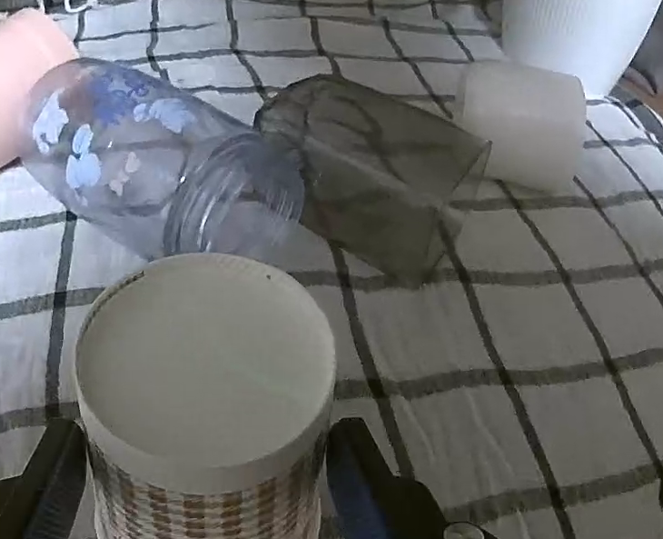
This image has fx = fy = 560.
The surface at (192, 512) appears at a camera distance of 9.9 centimeters.
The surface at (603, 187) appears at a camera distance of 32.5 centimeters.
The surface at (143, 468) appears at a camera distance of 9.1 centimeters.
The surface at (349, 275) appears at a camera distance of 24.1 centimeters.
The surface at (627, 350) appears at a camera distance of 24.0 centimeters.
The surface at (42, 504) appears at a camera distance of 7.7 centimeters.
